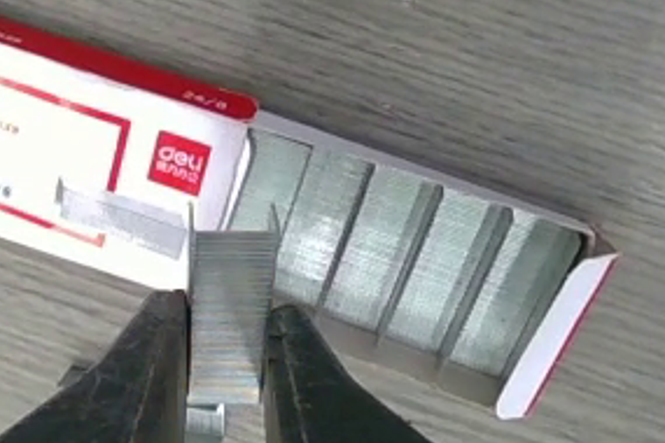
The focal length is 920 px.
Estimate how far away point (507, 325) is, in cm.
17.4
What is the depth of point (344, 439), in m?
0.088
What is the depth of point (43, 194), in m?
0.173
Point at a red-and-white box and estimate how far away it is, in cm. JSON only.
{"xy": [17, 122], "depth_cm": 16.8}
